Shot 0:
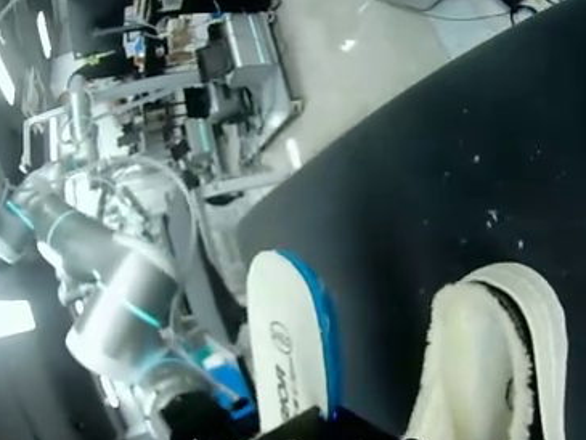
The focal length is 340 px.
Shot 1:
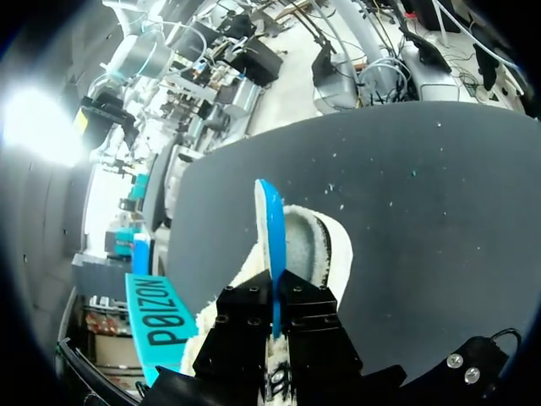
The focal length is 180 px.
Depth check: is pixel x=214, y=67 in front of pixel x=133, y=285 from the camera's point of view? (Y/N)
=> N.
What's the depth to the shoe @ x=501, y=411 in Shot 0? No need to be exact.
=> 18 cm.
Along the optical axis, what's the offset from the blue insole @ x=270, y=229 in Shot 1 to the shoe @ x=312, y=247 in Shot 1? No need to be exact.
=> 2 cm.
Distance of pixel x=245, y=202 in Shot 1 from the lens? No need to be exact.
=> 27 cm.
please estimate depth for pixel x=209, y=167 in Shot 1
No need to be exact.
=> 41 cm.
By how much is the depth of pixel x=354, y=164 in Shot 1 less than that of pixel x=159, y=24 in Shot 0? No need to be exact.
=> 160 cm.
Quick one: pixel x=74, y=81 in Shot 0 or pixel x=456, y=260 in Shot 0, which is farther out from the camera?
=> Pixel x=74, y=81 in Shot 0.
